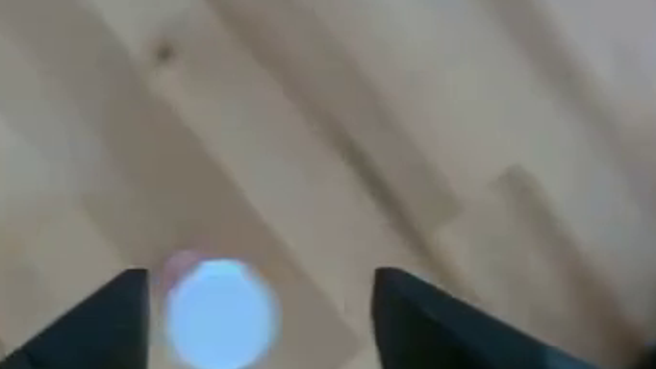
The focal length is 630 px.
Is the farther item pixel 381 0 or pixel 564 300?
pixel 564 300

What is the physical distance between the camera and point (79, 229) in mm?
197

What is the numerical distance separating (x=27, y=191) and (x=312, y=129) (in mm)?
99

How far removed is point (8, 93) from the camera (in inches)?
7.41

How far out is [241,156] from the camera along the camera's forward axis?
0.214 meters

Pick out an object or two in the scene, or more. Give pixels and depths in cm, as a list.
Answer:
- pinkish white-capped bottle (222, 316): 15.6 cm

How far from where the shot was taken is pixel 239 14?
0.695 feet

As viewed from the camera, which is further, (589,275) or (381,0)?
(589,275)

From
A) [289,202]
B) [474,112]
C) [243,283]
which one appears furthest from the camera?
[474,112]

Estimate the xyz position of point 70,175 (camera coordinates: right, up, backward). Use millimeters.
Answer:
(-85, 3, -195)

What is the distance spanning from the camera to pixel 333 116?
224 mm

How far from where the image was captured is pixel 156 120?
20.4cm

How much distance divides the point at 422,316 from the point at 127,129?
14.1cm

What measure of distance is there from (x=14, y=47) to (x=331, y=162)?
0.372 ft

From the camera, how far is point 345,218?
0.227m

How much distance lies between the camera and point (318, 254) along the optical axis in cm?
22.4

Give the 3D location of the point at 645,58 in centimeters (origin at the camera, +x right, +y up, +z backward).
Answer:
(11.8, 4.8, -26.3)

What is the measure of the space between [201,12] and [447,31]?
8.9 centimetres
